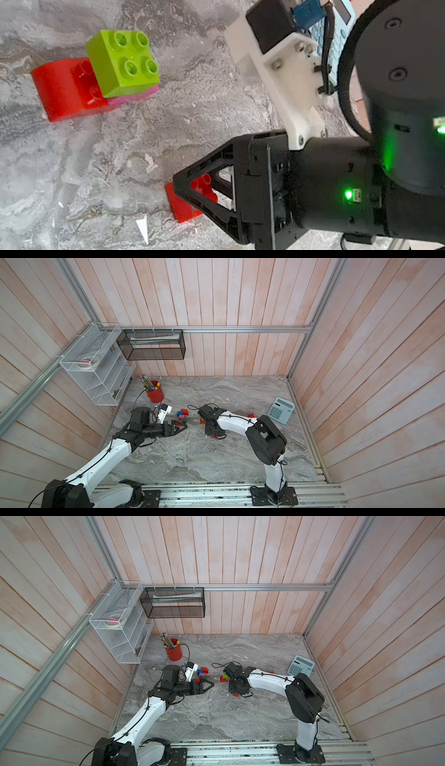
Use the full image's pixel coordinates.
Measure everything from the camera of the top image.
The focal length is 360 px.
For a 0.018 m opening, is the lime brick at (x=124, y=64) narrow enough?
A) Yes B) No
B
